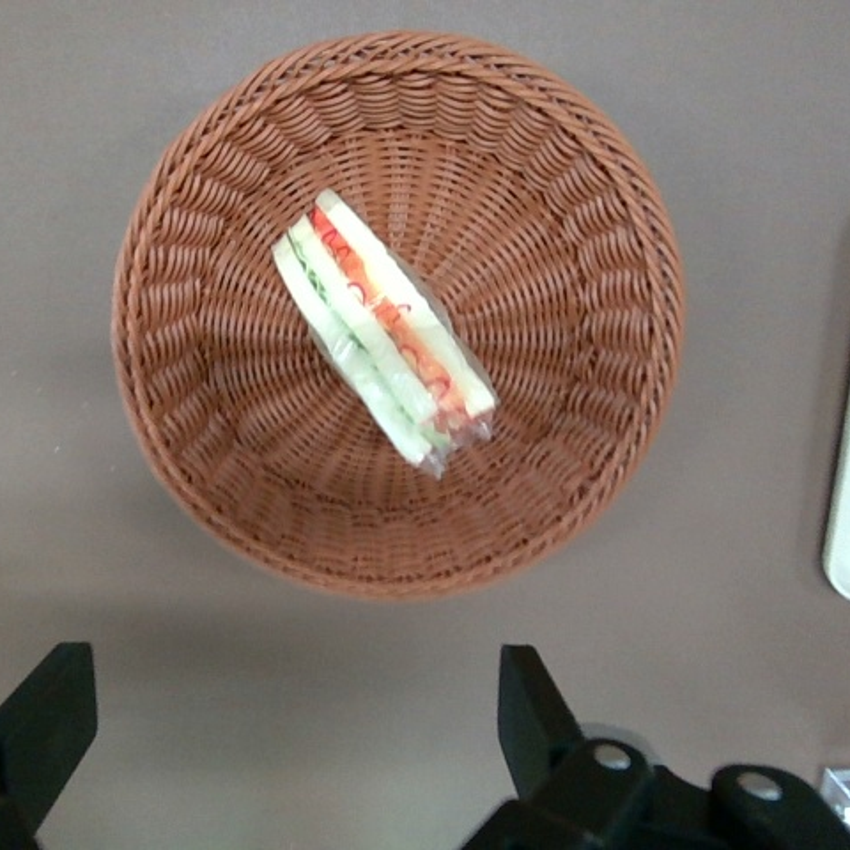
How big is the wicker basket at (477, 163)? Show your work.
Real size ≈ 29.0 cm
Edges: (276, 571), (518, 57)
Size in pixels = √((518 − 276)² + (571 − 57)²) = 568 px
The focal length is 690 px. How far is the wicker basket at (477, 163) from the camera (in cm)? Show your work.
Depth = focal length × real size / size in pixels = 690 × 29.0 / 568 = 35.2 cm
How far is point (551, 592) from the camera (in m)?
0.46
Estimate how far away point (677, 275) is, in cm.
33.7
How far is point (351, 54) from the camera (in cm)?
30.8
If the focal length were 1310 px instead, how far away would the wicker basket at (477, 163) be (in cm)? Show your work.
Depth = focal length × real size / size in pixels = 1310 × 29.0 / 568 = 66.9 cm
